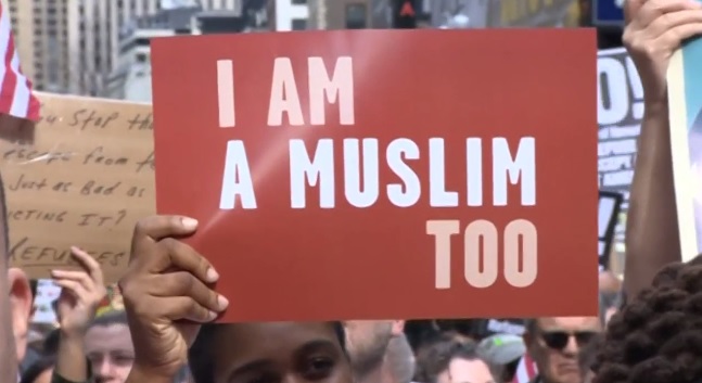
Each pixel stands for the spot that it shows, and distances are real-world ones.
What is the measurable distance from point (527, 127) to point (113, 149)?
86 cm

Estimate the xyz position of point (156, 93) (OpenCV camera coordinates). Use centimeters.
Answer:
(-25, -13, 177)

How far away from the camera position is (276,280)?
1.80 m

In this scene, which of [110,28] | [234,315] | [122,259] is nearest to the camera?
[234,315]

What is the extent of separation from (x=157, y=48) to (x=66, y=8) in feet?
12.5

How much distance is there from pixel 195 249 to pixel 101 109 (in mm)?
709

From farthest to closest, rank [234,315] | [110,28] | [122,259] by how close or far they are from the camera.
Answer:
1. [110,28]
2. [122,259]
3. [234,315]

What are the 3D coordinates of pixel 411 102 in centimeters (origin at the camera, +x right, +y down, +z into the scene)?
(8, -12, 183)

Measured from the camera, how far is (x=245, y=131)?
1.80 m

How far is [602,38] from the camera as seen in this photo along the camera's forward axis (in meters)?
5.75

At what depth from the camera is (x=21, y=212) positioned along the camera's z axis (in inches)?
94.6

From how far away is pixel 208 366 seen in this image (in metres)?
1.92

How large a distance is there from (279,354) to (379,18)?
15.6ft

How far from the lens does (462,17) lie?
24.7 ft

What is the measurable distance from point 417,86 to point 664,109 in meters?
0.33

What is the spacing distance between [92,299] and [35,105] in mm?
559

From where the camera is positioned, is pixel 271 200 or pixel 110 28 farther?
pixel 110 28

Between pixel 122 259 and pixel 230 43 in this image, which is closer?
pixel 230 43

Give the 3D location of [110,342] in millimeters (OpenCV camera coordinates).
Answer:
(-570, 357, 3201)

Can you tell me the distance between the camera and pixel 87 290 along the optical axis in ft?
8.22

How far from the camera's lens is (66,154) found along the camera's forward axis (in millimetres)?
2398

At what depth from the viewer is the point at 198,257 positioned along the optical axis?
176cm
